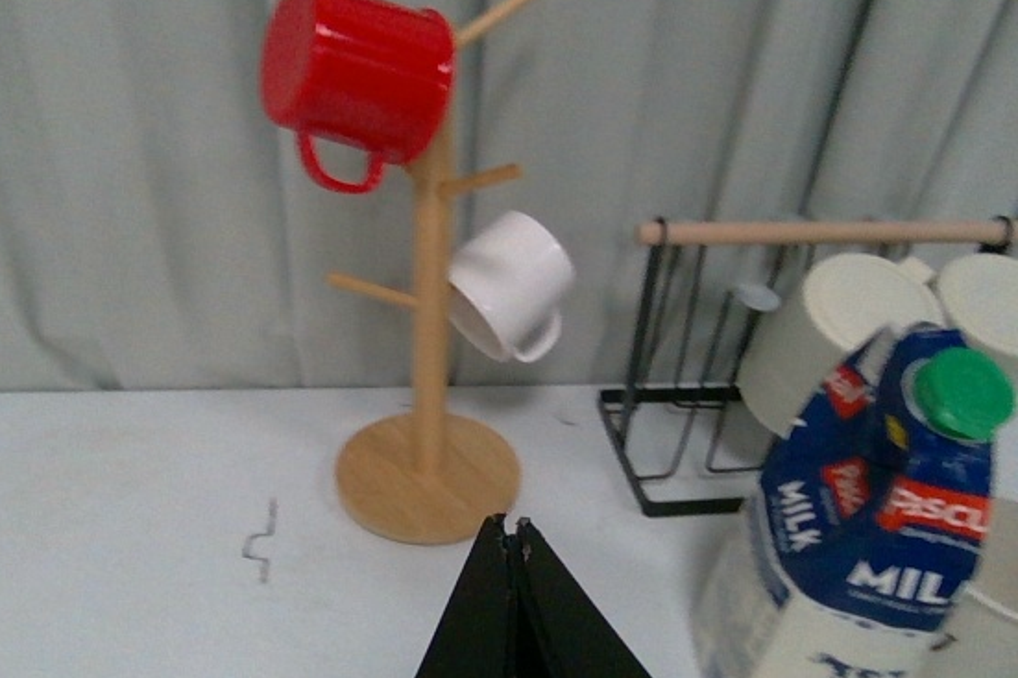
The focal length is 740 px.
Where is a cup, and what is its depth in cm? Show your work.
Pixel: (359, 69)
Endpoints: (260, 65), (442, 116)
Apparent span = sqrt((442 - 260)**2 + (116 - 65)**2) = 189 px
Real span ~ 8.9 cm
Distance from the camera = focal length * real span / apparent span = 740 * 8.9 / 189 = 34.8 cm
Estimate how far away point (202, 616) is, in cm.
41.3
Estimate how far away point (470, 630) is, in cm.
7.6
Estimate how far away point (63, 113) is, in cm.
43.6
